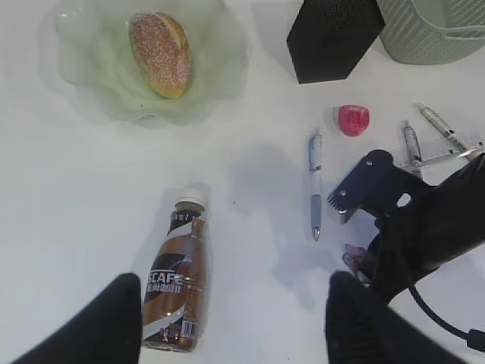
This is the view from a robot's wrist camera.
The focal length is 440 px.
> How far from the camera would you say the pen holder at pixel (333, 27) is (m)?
roughly 0.495 meters
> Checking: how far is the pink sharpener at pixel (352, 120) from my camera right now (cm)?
roughly 56.9 centimeters
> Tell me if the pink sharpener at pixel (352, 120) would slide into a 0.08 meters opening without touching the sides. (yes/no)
yes
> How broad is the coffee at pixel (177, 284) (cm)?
roughly 6.0 centimeters
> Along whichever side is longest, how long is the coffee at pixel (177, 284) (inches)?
roughly 6.6 inches
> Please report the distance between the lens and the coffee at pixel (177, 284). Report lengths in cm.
roughly 41.9 centimeters
